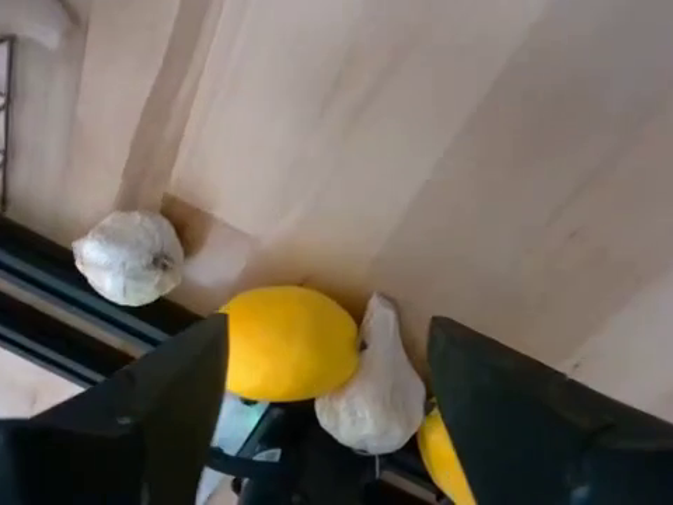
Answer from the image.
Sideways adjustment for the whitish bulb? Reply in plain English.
For the whitish bulb: 3.1 cm right.
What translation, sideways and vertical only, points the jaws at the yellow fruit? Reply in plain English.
Move the gripper 0.6 cm left and 3.5 cm down.
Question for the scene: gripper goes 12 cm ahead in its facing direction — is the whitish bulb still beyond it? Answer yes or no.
No
